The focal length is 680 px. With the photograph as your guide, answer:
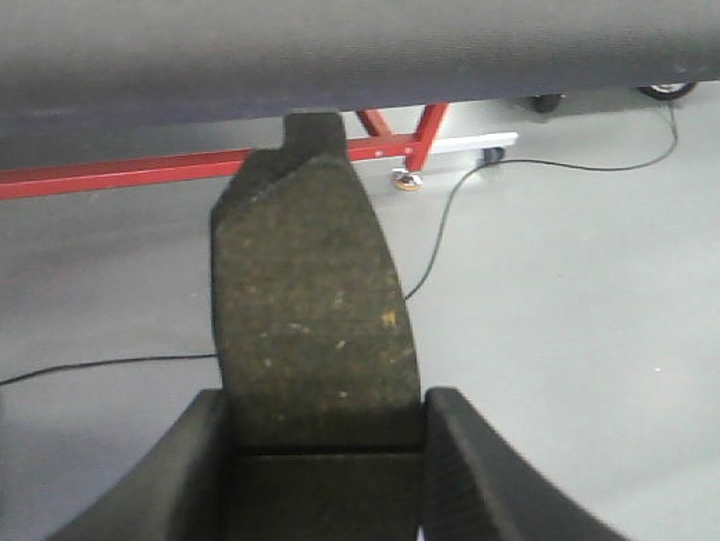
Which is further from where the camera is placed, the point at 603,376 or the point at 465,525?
the point at 603,376

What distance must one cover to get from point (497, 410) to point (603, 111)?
1.34m

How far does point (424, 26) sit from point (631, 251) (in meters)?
1.34

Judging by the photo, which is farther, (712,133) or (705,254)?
(712,133)

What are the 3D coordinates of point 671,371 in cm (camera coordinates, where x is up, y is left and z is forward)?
(-22.9, -70.2, 158.8)

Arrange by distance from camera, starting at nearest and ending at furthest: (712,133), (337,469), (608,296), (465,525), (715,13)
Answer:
1. (465,525)
2. (337,469)
3. (715,13)
4. (608,296)
5. (712,133)

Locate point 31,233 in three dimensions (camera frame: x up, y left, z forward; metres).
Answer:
(0.080, 0.720, 1.464)

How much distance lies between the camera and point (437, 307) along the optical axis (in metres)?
1.58

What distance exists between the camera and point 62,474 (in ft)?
3.71

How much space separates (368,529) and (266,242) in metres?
0.06

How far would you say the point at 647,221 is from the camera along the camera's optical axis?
1965 millimetres

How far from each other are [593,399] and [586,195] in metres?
0.72

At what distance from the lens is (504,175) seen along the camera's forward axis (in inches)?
77.80

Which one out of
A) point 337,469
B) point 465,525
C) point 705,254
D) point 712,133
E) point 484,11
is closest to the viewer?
point 465,525

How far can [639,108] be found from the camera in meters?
2.38

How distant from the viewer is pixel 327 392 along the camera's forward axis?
11.8 cm

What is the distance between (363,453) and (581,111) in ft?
7.78

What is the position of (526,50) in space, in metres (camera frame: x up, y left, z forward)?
(0.235, -0.177, 0.737)

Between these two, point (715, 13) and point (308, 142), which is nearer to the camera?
point (308, 142)

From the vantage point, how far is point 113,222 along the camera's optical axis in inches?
60.36

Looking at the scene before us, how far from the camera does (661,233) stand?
193.6 centimetres

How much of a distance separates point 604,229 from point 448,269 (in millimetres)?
520

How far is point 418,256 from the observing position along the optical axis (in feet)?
5.51
